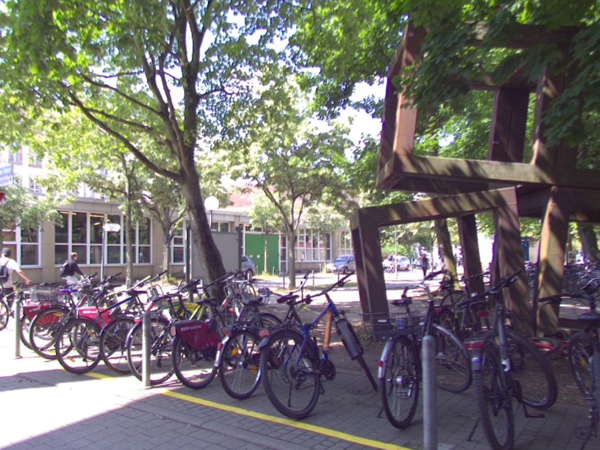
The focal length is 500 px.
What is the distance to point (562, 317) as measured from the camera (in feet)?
24.6

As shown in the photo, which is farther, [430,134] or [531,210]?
[430,134]

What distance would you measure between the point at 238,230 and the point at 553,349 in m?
8.60

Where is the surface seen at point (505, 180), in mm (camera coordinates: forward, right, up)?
(7550, 2852, 599)

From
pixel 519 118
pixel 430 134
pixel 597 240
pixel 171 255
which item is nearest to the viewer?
pixel 519 118

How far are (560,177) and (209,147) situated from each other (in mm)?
8371

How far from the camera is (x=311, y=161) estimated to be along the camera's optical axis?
2153 centimetres

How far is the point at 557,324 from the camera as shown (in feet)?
24.5

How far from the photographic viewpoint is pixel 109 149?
13572 millimetres

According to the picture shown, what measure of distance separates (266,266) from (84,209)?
1374 cm

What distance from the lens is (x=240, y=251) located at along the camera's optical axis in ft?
46.1

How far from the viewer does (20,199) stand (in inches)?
808

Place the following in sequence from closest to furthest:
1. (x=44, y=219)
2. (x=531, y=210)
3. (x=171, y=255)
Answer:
(x=531, y=210) → (x=44, y=219) → (x=171, y=255)

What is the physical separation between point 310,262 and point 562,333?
40.1m

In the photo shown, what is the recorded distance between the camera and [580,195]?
751 cm

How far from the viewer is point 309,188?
1008 inches

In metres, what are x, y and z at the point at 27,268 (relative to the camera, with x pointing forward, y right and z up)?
(24.59, -14.30, -2.23)

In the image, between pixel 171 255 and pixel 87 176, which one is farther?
pixel 171 255

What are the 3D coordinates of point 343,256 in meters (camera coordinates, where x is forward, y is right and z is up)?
(52.94, 4.34, -3.25)

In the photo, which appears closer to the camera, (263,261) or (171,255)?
(171,255)

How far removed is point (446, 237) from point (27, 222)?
1681cm

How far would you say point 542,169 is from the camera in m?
7.57

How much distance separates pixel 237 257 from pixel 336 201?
8.20 m
